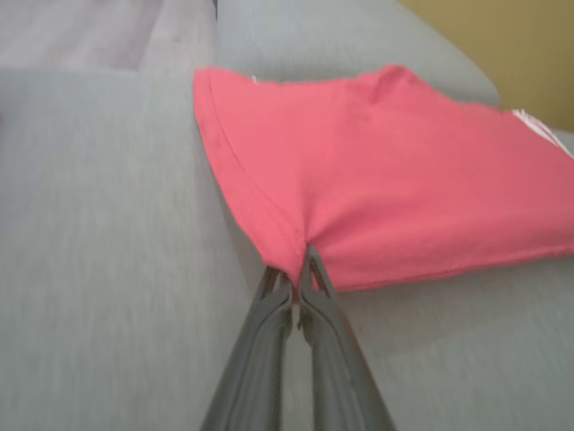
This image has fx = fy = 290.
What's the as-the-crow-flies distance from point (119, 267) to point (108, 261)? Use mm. 7 millimetres
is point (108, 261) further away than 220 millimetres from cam No
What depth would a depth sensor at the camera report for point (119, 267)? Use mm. 147 millimetres
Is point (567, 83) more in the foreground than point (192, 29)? Yes
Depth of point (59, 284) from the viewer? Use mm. 135 millimetres
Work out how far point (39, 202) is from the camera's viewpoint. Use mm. 167 millimetres
